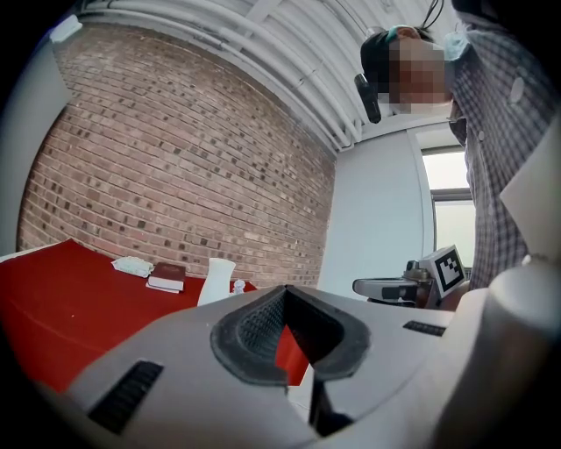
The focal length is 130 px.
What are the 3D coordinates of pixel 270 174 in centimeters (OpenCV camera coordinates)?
(-10.0, -39.8, 105.6)

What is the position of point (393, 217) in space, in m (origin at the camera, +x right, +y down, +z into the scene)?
(1.147, -0.053, 1.142)

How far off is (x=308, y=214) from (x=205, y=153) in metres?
1.072

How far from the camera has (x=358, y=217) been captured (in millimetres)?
1405

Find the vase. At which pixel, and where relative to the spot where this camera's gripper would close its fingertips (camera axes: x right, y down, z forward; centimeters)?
[216, 281], offset (-19.0, 10.8, 21.9)

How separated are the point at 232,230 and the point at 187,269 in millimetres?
382

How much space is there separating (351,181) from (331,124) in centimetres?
74.5

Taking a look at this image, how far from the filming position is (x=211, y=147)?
0.747 meters

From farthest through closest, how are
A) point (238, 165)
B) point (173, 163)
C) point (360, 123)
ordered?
1. point (360, 123)
2. point (238, 165)
3. point (173, 163)

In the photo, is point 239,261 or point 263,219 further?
point 263,219

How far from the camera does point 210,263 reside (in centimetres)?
33.5

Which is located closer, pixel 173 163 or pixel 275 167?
pixel 173 163

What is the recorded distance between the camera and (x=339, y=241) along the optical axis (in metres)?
1.495

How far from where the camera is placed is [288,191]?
119.0cm

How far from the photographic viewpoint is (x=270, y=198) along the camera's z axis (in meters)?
1.062

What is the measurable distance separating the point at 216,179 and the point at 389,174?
1.754m

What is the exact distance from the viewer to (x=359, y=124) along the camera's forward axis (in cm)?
138.3

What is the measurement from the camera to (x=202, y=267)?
0.731 m
